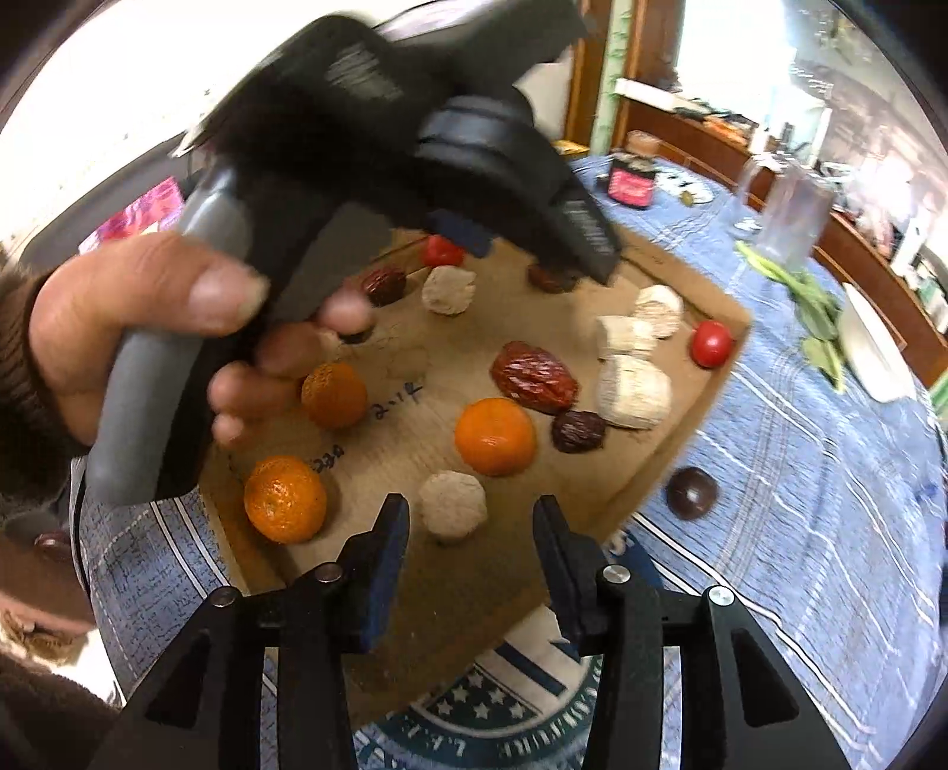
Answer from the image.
Query: If the pale round chunk @ (452, 505) were shoved straight away from the dark round fruit @ (691, 493), which way would it slide in the camera's view, right or left?
Result: left
Query: Starting your eye at the pale round chunk @ (452, 505) in the image and moving it to the dark round fruit @ (691, 493), does your gaze move right or left?
Result: right
